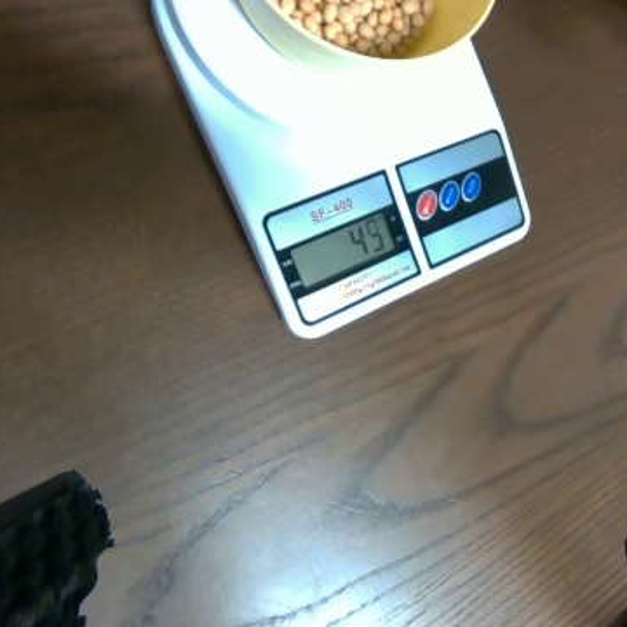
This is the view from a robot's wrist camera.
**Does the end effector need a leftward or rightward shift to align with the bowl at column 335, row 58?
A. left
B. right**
A

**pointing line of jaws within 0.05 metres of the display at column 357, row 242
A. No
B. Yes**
B

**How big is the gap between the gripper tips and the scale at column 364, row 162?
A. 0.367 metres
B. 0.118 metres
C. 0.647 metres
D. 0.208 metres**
D

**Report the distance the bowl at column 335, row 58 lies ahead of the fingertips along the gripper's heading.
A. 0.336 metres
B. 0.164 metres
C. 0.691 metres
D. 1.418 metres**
B

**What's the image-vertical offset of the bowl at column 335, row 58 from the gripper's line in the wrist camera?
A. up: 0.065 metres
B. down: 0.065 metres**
A

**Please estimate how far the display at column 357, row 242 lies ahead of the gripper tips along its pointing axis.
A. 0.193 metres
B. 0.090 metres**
A

